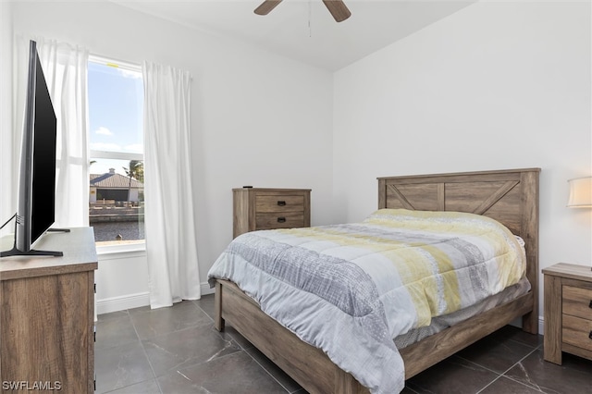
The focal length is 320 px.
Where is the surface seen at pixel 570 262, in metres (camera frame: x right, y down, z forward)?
(2.06, 0.49, 2.38)

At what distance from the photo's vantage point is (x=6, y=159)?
2.32 m

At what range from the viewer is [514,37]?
2.68 metres

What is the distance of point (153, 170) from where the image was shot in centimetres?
306

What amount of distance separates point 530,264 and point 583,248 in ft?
1.14

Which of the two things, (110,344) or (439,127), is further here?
(439,127)

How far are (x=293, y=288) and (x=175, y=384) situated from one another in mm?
892

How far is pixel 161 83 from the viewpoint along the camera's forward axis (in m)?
3.14

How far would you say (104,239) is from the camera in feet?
9.98

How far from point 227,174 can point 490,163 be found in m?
2.66

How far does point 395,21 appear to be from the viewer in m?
3.23

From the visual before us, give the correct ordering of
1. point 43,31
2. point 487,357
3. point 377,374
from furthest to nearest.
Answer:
point 43,31, point 487,357, point 377,374

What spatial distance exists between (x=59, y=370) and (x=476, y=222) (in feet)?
8.72

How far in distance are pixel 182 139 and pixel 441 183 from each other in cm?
263

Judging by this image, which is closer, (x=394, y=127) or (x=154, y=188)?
(x=154, y=188)

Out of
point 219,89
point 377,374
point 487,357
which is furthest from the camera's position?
point 219,89

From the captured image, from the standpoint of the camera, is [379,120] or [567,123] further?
[379,120]

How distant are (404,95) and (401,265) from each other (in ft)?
8.52

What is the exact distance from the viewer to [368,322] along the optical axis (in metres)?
1.32

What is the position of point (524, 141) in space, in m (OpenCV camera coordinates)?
(1.90, -0.46, 2.62)

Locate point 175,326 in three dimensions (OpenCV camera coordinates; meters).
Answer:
(-0.98, 1.06, 2.58)

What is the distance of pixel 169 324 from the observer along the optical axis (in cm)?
264

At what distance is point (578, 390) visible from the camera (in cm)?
173
